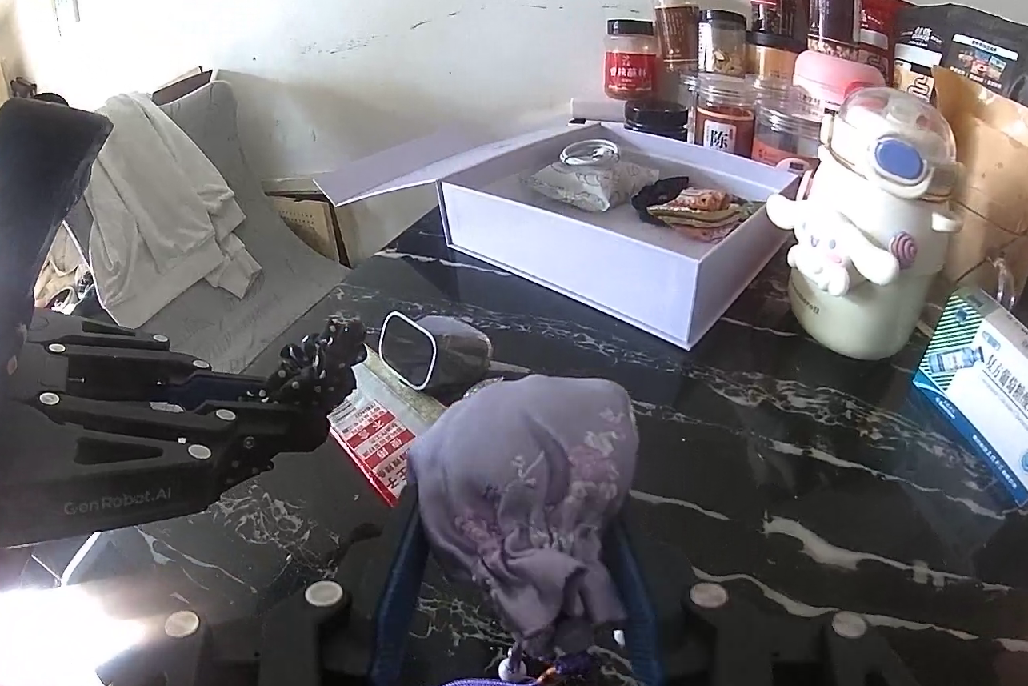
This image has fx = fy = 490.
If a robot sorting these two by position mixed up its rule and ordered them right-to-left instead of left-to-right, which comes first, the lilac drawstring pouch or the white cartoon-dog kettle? the white cartoon-dog kettle
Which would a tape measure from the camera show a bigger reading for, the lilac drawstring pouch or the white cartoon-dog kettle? the white cartoon-dog kettle
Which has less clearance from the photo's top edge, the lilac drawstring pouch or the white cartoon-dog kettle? the white cartoon-dog kettle
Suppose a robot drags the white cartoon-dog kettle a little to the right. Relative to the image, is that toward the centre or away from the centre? away from the centre
